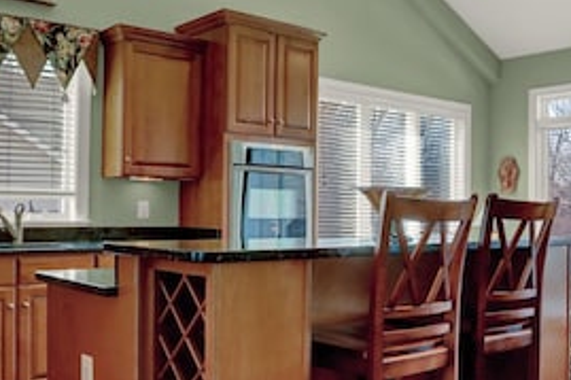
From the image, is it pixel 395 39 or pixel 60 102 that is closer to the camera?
pixel 60 102

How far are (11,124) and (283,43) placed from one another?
1.93 metres

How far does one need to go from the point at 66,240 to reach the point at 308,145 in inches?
73.5

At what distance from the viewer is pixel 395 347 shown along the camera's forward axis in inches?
81.8

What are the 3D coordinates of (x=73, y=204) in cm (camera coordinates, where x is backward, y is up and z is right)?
(-493, -11, -143)

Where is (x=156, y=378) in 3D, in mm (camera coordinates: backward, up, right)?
(-2128, -559, -380)

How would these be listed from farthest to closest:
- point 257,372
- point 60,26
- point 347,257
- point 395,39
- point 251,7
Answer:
point 395,39, point 251,7, point 60,26, point 347,257, point 257,372

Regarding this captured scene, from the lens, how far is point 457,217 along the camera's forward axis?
6.92ft

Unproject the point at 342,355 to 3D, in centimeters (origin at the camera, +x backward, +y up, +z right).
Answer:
(-209, -49, 17)

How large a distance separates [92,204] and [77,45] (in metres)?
1.07

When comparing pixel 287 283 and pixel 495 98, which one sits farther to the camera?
pixel 495 98

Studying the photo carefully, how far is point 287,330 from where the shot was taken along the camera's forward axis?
78.7 inches

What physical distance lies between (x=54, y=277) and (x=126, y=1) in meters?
3.09

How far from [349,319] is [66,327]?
0.98 meters

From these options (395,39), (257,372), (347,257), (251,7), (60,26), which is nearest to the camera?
(257,372)

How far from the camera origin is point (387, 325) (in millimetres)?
2138

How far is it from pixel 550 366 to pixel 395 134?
4.26 meters

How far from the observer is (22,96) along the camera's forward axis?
187 inches

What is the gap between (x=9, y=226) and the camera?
4510mm

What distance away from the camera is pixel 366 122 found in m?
6.67

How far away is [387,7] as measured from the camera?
6798 mm

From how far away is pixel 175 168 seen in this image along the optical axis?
504cm

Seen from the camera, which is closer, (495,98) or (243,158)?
(243,158)
